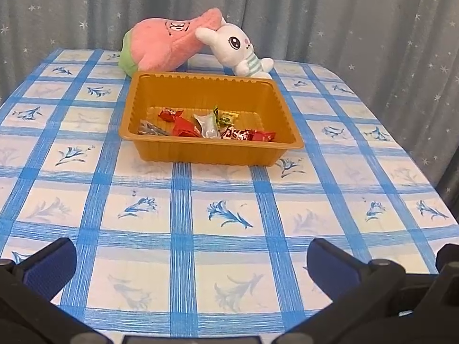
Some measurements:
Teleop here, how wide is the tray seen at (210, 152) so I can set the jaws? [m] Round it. 0.27 m
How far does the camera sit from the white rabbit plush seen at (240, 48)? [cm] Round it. 71 cm
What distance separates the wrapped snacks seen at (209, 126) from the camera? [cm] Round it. 59 cm
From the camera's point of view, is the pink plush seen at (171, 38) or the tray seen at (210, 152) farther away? the pink plush
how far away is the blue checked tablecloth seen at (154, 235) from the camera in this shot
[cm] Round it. 43 cm
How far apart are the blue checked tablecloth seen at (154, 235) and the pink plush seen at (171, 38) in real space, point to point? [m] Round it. 0.46 m
